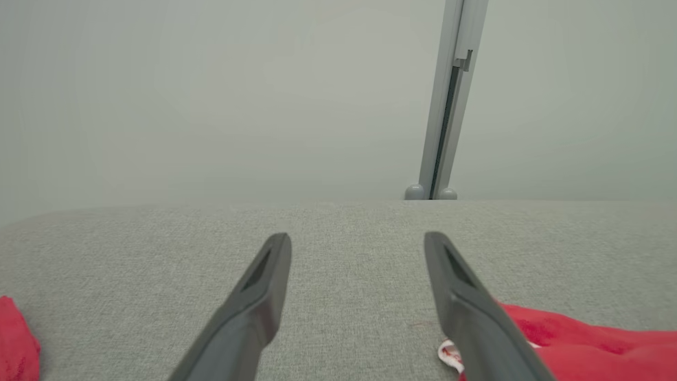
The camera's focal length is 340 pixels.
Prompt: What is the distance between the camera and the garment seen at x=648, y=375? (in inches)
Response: Roughly 5.4 inches

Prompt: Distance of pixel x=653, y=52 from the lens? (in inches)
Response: Roughly 22.5 inches

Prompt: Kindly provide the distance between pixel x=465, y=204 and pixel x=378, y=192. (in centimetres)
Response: Roughly 34.8 centimetres

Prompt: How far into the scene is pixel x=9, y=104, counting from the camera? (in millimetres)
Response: Roughly 640 millimetres

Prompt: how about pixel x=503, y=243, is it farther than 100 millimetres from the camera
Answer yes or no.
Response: Yes

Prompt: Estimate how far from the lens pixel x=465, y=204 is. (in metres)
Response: Roughly 0.383 metres

